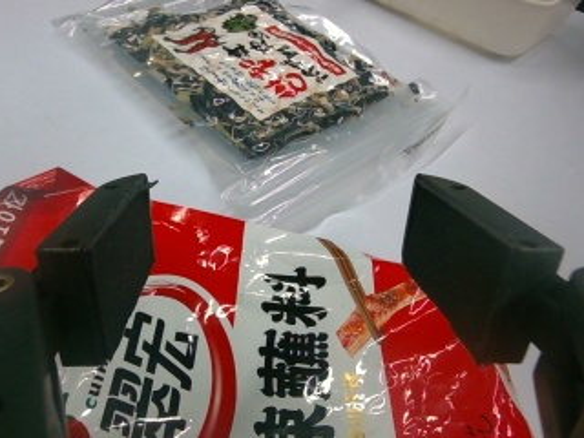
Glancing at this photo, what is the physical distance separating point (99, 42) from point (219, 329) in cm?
23.3

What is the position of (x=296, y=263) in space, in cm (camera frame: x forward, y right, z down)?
(17.7, 0.2, 2.0)

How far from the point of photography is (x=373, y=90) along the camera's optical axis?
286mm

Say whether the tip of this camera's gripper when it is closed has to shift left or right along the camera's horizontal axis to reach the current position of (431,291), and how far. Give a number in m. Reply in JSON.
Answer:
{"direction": "right", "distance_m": 0.040}

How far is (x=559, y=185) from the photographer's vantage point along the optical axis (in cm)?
27.1

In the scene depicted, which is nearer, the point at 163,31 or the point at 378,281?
the point at 378,281

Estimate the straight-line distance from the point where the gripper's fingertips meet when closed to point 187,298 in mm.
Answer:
70

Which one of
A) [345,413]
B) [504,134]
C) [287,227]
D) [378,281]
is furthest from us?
[504,134]

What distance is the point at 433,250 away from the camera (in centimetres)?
10.1

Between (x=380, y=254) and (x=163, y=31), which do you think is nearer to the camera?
(x=380, y=254)

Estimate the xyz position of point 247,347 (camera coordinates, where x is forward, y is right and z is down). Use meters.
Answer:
(0.151, -0.017, 0.049)

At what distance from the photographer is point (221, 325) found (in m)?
0.154

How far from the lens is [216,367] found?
0.144 m

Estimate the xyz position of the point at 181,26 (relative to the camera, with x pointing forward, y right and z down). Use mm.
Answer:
(294, -84, -147)

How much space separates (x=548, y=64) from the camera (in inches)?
15.45

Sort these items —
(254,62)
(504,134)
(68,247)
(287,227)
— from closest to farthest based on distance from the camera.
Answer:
(68,247)
(287,227)
(254,62)
(504,134)

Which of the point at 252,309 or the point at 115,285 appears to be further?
the point at 252,309

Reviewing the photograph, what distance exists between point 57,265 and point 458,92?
1.093 ft

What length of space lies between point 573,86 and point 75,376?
1.429 feet

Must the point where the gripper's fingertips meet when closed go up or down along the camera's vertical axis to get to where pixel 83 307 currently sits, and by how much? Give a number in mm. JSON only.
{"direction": "down", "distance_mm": 21}

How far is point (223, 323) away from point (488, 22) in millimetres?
362

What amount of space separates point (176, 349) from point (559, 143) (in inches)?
11.97

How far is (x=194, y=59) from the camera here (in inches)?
10.54

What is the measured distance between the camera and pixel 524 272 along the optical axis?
0.079 meters

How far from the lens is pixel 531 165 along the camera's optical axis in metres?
0.281

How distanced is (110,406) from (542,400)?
12.0 cm

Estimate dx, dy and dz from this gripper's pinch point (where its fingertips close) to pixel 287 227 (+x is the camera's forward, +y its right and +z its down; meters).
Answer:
(0.095, 0.003, 0.009)
